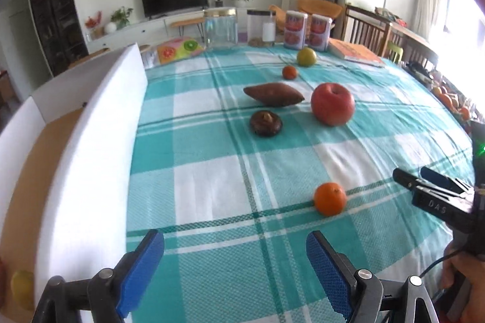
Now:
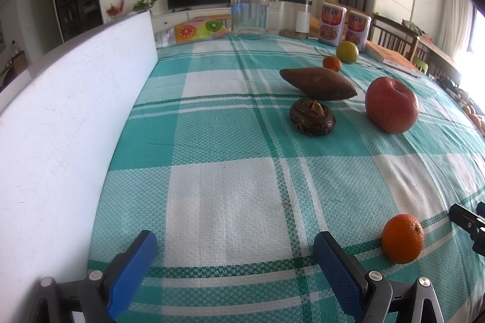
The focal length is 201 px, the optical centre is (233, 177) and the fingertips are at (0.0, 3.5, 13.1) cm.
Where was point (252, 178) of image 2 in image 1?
[225, 168]
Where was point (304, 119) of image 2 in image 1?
[258, 126]
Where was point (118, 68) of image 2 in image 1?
[124, 100]
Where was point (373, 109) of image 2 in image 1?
[315, 110]
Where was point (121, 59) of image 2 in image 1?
[125, 92]
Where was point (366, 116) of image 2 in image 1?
[312, 114]
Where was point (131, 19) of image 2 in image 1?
[126, 55]
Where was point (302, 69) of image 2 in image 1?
[259, 86]
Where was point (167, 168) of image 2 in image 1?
[171, 168]
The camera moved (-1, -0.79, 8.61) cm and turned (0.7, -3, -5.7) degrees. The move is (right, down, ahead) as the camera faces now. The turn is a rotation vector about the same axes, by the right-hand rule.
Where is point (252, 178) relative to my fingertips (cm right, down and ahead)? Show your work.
Match in image 1: (225, 168)
Lens distortion: too large to triangulate
Depth ~ 14.0 cm
Right of the camera = (x - centre x) * depth / focal length = (252 - 233) * 14.0 / 201 = 1.3 cm
Down from the camera = (y - centre y) * depth / focal length = (178 - 177) * 14.0 / 201 = 0.1 cm
Offset = (right, down, depth) - fingertips = (1.3, 0.1, 14.0) - (0.0, 3.5, 13.1) = (1.3, -3.4, 0.9) cm
Would the fingertips close on that exact spot? no
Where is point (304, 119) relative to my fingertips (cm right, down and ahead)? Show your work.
Match in image 1: (258, 126)
Lens distortion: too large to triangulate
Depth ~ 16.1 cm
Right of the camera ~ 6.1 cm
Down from the camera ~ -5.0 cm
Offset = (right, down, depth) - fingertips = (6.1, -5.0, 16.1) - (0.0, 3.5, 13.1) = (6.1, -8.5, 3.0) cm
Would the fingertips close on that exact spot? no
